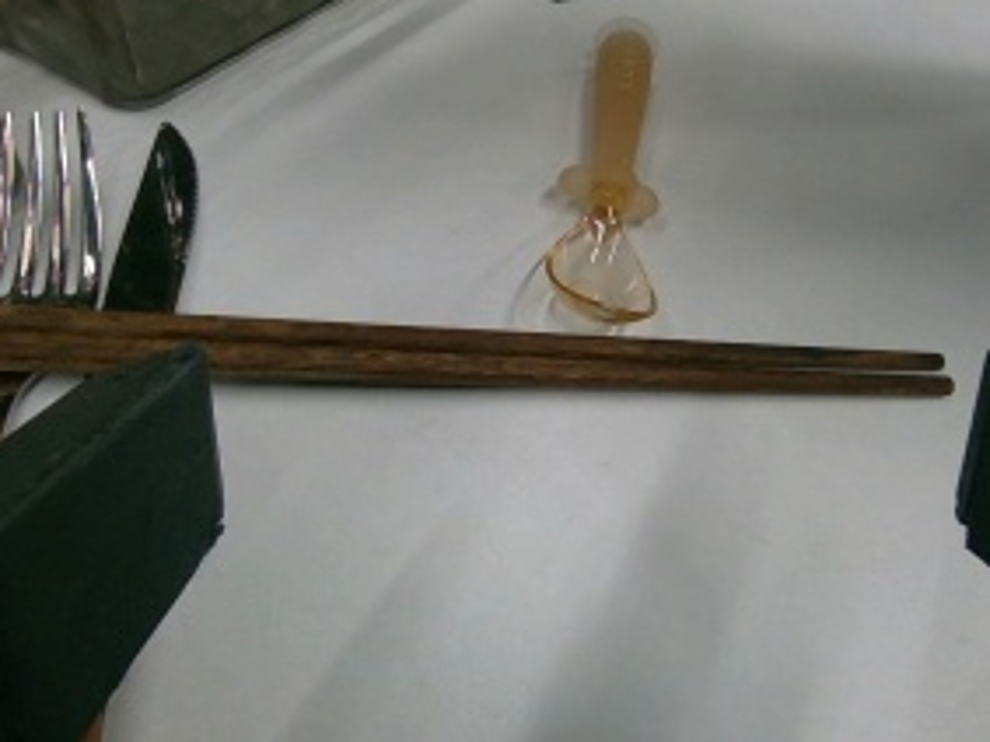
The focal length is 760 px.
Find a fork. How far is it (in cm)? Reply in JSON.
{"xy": [54, 232], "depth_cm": 16.8}
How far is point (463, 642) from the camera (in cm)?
13.0
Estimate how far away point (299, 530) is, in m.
0.137
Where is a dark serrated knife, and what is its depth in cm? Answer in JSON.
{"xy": [148, 271], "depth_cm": 16.7}
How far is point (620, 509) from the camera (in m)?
0.151
